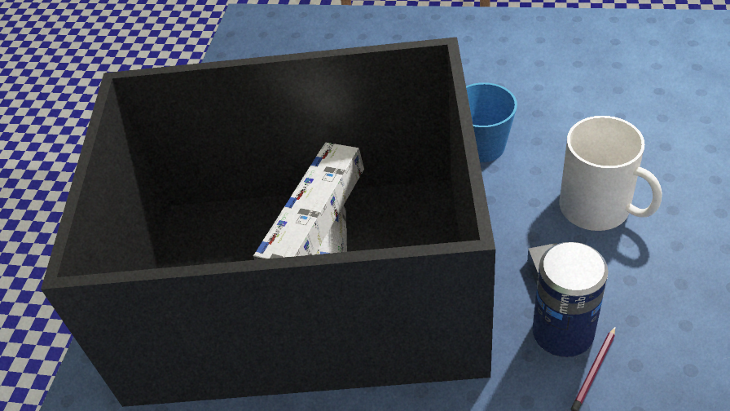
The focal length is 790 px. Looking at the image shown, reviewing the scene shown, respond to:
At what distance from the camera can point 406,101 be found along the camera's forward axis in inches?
36.66

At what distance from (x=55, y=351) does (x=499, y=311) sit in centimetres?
119.6

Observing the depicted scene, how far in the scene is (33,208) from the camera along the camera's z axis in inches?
80.16

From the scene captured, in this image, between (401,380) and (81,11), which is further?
(81,11)

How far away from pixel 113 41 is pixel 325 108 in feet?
5.802

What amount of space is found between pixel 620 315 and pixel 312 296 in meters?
0.367

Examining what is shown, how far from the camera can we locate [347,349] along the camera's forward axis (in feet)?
2.599

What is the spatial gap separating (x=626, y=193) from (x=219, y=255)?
0.495 meters

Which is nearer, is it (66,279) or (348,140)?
(66,279)

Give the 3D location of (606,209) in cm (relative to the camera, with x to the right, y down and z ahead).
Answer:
(28.3, 0.5, 93.0)

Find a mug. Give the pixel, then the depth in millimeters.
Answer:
(603, 186), 900 millimeters

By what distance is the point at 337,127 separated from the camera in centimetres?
95.8

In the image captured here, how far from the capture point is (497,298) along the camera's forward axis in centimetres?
90.9

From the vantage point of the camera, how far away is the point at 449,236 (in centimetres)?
97.1

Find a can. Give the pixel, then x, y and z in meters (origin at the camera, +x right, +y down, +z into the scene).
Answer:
(569, 298), at (0.197, 0.090, 0.767)

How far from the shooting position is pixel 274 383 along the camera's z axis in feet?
2.749

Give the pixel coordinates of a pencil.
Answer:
(593,371)

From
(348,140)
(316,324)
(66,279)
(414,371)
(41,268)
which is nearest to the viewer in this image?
(66,279)

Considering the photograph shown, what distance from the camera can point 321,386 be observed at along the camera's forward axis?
2.773 feet

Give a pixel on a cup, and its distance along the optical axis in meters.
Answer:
[491,111], 1.063 meters

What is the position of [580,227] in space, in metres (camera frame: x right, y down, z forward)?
(0.262, 0.026, 0.964)
